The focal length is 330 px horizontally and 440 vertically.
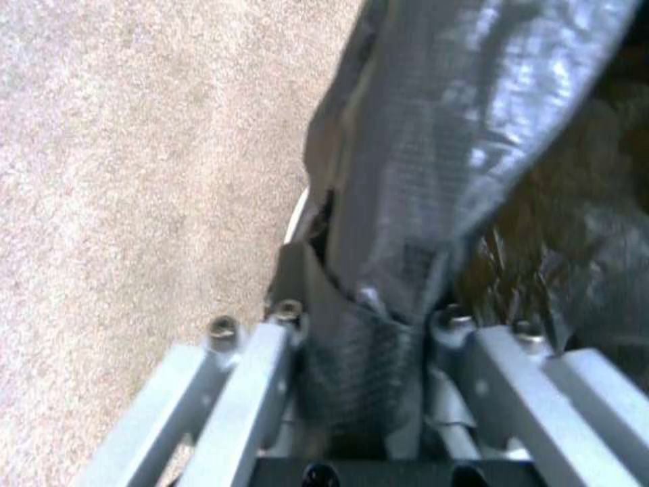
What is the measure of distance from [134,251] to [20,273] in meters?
0.09

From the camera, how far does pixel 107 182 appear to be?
0.28 m

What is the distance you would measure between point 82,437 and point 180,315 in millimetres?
112

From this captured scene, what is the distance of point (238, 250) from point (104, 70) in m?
0.16

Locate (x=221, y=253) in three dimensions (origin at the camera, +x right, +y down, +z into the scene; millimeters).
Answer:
(-95, 7, 307)

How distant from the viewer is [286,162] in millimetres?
320

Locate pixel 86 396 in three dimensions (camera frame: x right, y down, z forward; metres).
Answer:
(-0.206, 0.100, 0.283)

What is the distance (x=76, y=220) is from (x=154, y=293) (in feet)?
0.25

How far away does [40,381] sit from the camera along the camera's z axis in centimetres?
27.4

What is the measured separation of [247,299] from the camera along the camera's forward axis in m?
0.31

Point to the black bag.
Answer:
[433,161]

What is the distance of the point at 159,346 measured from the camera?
29.6 cm

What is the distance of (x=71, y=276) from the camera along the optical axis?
27.7 centimetres

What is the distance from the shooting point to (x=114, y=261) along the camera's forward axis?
285 mm

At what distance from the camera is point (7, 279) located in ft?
0.87
